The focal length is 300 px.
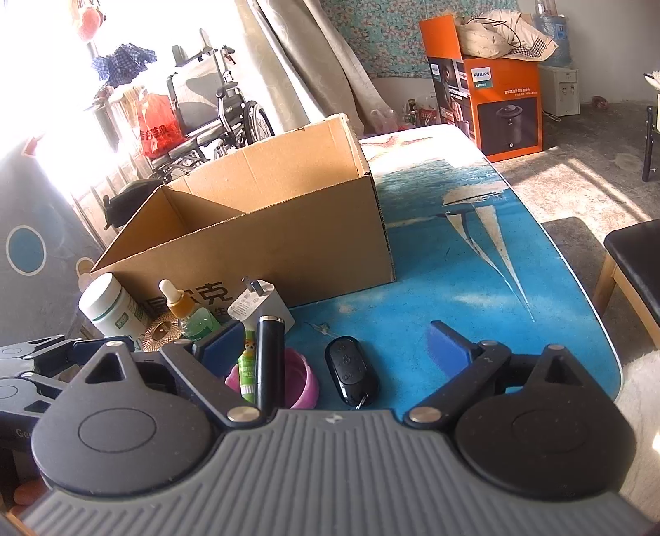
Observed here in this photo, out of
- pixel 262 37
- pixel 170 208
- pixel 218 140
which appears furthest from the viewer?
pixel 218 140

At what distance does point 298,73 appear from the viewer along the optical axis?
3.889 ft

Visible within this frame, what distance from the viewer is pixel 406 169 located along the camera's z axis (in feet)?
1.53

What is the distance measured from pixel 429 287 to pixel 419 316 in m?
0.03

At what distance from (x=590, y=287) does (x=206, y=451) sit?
3.308 feet

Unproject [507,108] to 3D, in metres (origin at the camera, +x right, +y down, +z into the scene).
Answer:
(0.814, -0.669, 1.171)

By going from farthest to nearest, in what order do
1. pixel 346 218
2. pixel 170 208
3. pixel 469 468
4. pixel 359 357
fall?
pixel 170 208
pixel 346 218
pixel 359 357
pixel 469 468

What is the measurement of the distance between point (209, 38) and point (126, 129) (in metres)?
0.80

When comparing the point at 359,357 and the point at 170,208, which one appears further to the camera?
the point at 170,208

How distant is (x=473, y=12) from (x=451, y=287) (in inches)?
84.45

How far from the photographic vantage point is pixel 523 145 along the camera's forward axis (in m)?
1.28

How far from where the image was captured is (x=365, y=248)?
0.26 m

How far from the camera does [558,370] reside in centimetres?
6.9

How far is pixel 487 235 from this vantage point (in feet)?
0.97

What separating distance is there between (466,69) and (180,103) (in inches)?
63.41

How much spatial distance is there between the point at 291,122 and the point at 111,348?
1412mm

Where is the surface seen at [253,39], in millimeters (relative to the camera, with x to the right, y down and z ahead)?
(-351, -910, 1068)

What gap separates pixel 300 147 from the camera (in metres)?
0.42

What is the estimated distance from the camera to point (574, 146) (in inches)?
49.64

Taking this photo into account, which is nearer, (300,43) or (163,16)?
(300,43)

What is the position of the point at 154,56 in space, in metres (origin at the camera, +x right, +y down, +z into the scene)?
(-1.010, -1.095, 1.255)

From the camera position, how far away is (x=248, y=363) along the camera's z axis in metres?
0.21

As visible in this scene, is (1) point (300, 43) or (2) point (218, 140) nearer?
(1) point (300, 43)
